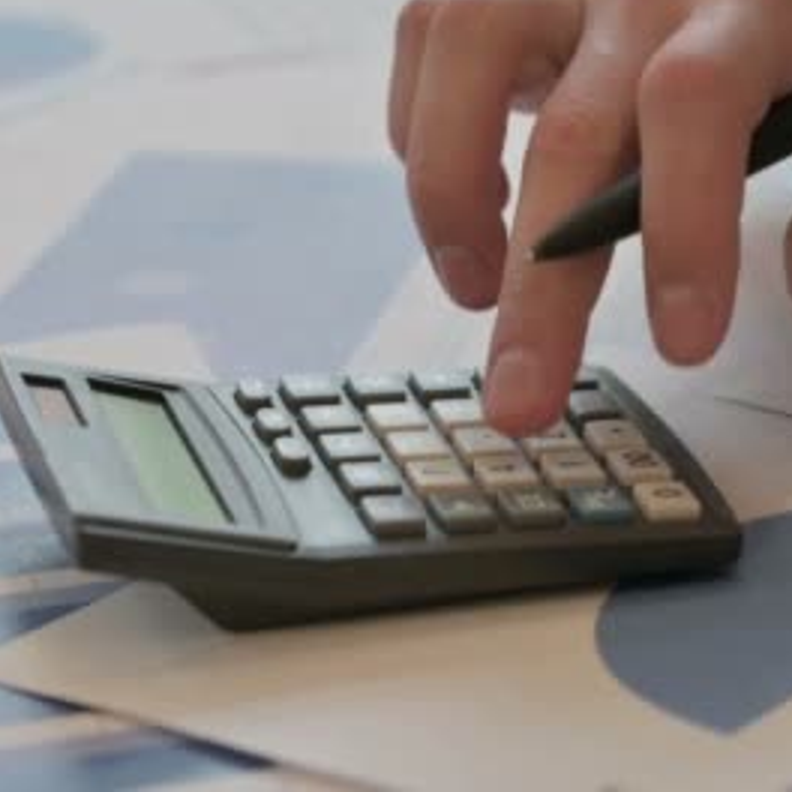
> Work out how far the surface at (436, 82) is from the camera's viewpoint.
The camera is 718 millimetres from the surface at (436, 82).
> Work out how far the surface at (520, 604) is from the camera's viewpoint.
The camera is 641 millimetres from the surface at (520, 604).
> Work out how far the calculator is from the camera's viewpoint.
The camera is 644 millimetres from the calculator.
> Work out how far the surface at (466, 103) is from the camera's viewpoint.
The camera is 715 millimetres from the surface at (466, 103).
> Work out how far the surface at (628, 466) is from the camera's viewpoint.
The camera is 664 millimetres from the surface at (628, 466).
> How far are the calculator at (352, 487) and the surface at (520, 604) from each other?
~39 millimetres
